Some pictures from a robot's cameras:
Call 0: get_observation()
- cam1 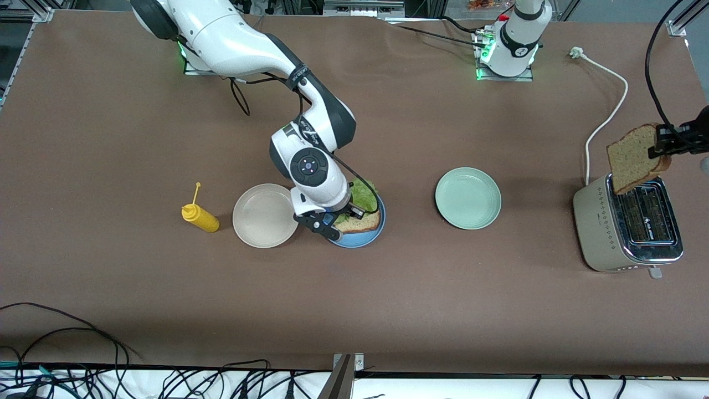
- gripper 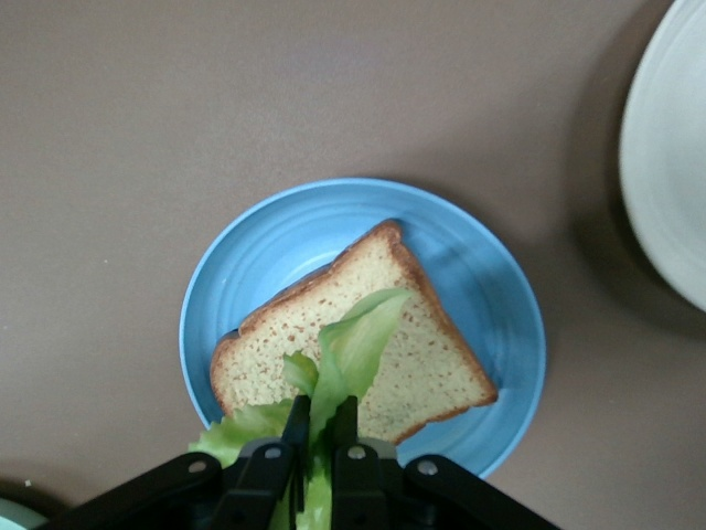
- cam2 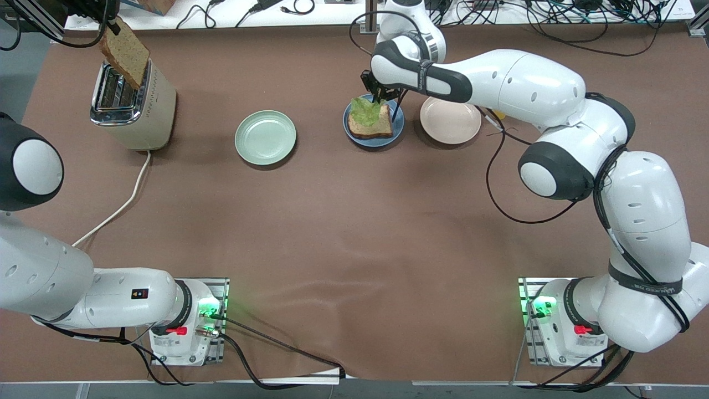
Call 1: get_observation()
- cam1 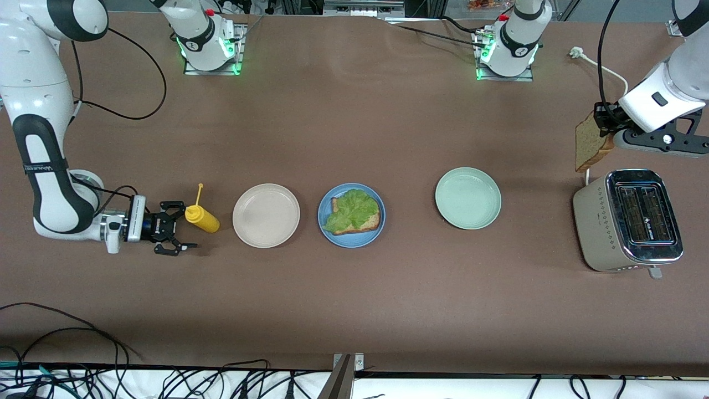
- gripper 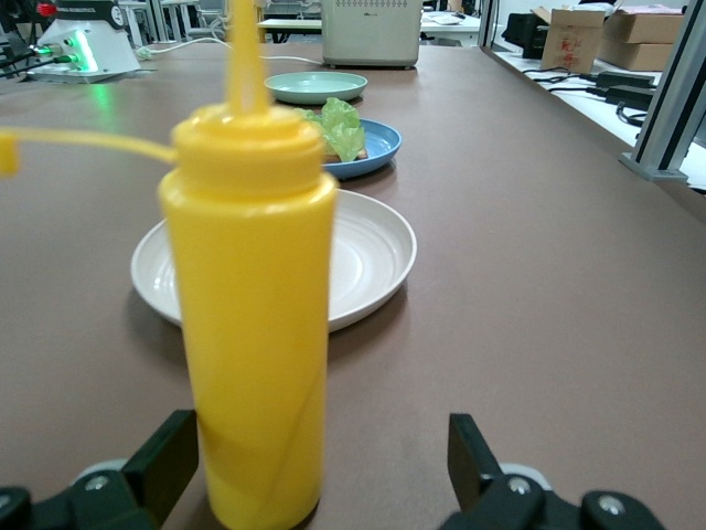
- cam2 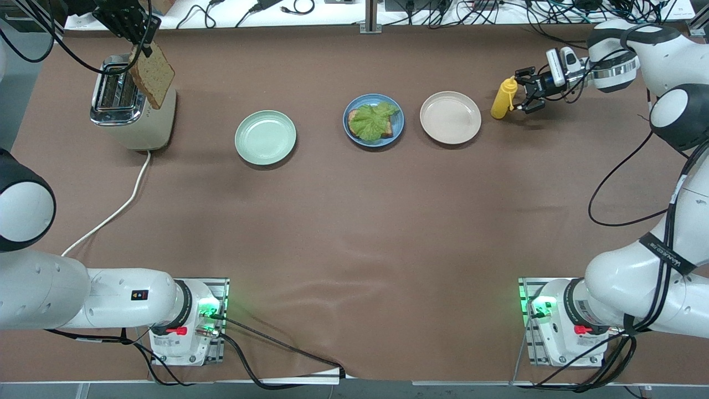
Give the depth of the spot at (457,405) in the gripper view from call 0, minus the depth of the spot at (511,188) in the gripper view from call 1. -22.4 centimetres
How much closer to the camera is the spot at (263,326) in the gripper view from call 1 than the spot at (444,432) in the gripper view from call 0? 14.2 centimetres
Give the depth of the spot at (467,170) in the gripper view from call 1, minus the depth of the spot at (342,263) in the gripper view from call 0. 28.1 centimetres
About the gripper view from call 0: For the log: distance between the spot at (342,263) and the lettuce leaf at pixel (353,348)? 7.5 centimetres
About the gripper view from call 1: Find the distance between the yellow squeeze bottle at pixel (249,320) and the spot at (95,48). 106.1 centimetres
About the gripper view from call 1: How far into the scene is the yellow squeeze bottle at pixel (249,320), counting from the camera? 11.1 centimetres
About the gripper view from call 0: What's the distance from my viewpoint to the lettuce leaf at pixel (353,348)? 15.3 centimetres
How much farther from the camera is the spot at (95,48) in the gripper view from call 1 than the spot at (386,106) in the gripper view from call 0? 67.5 centimetres
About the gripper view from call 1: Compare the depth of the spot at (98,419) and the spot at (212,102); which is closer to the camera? the spot at (98,419)
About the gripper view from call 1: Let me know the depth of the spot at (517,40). 135.9 centimetres
